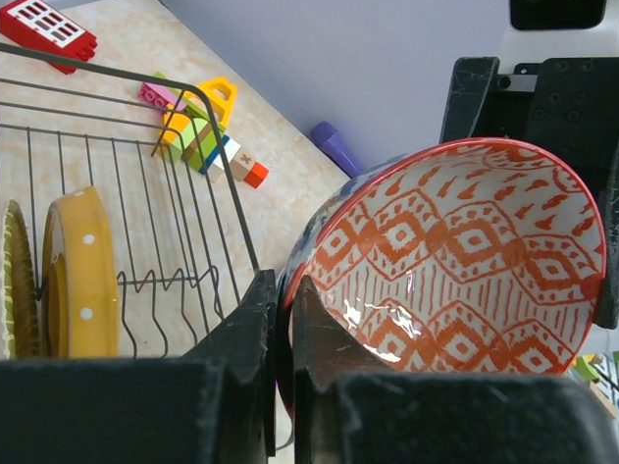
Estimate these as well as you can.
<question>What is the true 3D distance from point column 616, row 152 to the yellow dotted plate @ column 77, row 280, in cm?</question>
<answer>Around 28 cm.</answer>
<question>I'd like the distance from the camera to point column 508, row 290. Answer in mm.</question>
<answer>Around 168 mm.</answer>
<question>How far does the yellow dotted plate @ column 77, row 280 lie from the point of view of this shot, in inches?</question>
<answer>Around 10 in.</answer>
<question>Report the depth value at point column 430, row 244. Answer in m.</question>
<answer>Around 0.17 m.</answer>
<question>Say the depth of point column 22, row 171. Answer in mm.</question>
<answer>Around 446 mm.</answer>
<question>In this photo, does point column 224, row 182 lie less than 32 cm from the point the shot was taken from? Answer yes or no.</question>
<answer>No.</answer>
